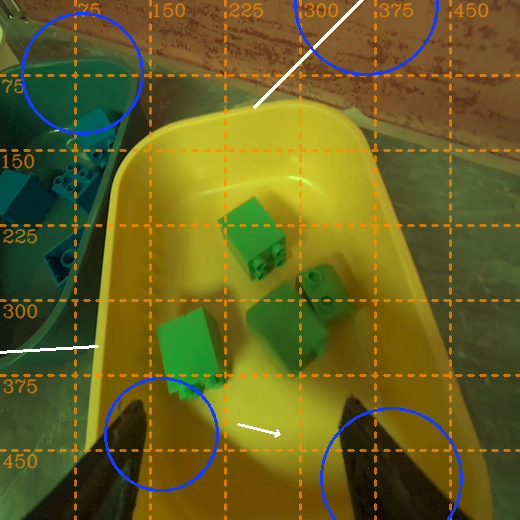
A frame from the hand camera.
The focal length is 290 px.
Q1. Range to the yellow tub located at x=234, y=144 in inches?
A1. Approximately 8.7 inches.

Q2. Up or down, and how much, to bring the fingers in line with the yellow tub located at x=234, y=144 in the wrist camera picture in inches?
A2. Up 2.2 inches.

